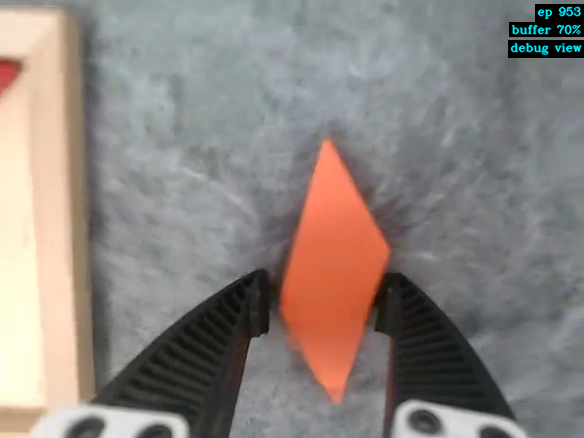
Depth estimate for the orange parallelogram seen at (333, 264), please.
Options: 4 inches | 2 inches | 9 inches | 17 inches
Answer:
4 inches
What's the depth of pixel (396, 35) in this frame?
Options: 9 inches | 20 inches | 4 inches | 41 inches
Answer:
4 inches
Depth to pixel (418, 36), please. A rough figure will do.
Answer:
4 inches.
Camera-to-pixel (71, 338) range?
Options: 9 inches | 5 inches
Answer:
5 inches
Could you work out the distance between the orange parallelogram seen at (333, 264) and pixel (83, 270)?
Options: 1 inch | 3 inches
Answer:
3 inches
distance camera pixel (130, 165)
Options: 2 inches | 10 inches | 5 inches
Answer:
5 inches
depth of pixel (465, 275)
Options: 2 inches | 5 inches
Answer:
5 inches
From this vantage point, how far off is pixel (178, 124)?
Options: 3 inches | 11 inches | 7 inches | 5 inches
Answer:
5 inches
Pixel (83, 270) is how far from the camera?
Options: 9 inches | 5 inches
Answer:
5 inches
